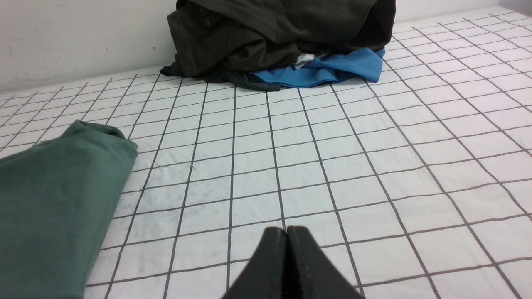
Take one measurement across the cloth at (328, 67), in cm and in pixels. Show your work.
Real size ≈ 19.4 cm
Edge pixels: (253, 74), (382, 63)
Size in the image = √((382 - 253)² + (74 - 63)²) = 129 px
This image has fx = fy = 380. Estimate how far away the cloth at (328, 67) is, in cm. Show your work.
Distance from the camera = focal length · real size / size in the image = 380 · 19.4 / 129 = 57.1 cm
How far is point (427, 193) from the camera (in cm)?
34.2
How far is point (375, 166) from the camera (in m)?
0.386
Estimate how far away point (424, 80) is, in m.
0.525
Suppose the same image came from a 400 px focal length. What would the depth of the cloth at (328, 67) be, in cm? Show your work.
Distance from the camera = focal length · real size / size in the image = 400 · 19.4 / 129 = 60.2 cm
